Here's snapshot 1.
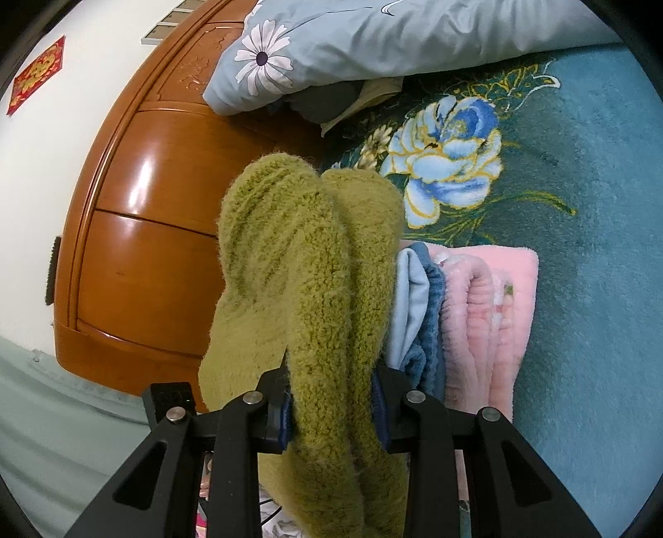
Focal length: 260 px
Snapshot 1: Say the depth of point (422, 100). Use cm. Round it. 30
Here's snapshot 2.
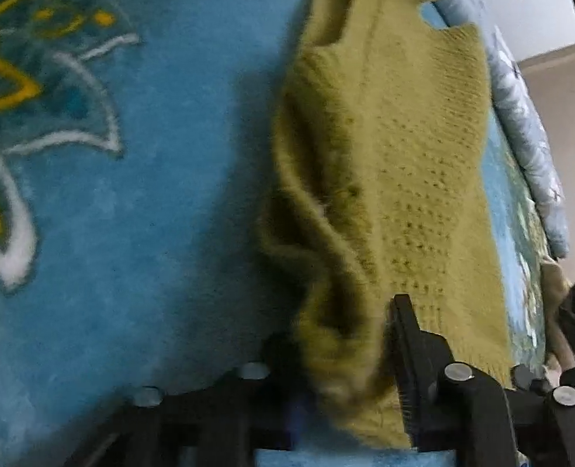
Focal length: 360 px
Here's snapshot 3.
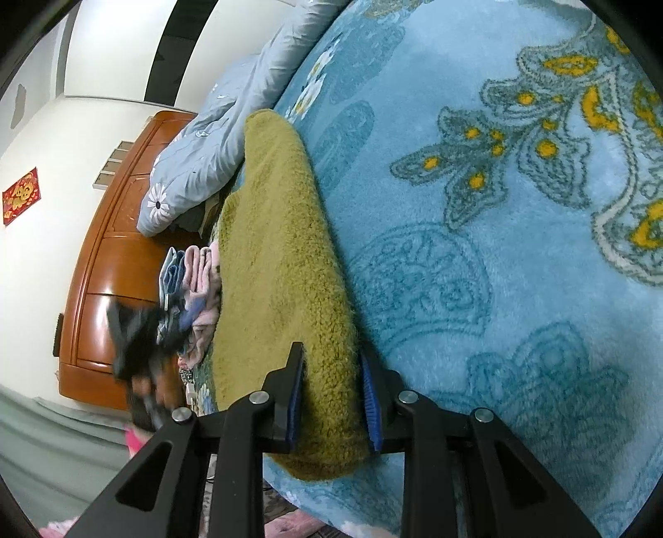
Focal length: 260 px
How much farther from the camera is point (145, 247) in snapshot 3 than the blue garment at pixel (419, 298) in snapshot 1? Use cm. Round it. 73
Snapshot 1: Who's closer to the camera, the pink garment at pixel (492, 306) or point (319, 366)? point (319, 366)
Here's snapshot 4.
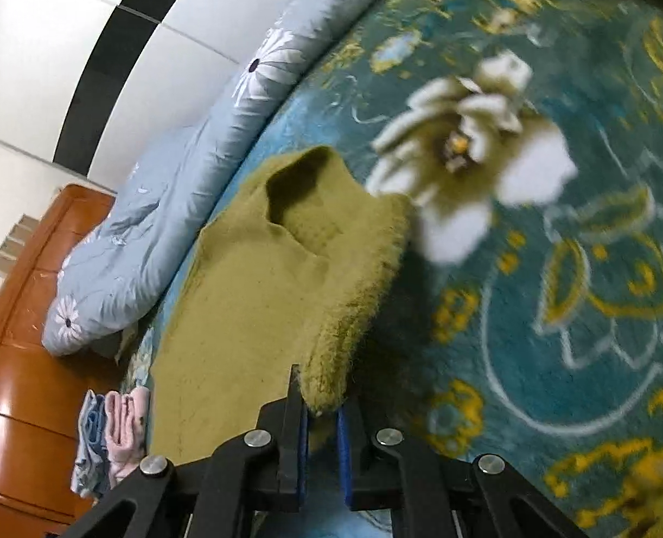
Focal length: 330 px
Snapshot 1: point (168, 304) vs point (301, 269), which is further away point (168, 304)
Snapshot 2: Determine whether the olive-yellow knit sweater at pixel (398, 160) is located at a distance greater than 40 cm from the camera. No.
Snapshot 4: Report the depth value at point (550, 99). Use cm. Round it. 14
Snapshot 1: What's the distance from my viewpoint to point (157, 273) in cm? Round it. 44
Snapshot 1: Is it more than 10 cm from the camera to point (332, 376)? No.
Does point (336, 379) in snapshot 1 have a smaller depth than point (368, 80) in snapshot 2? Yes.
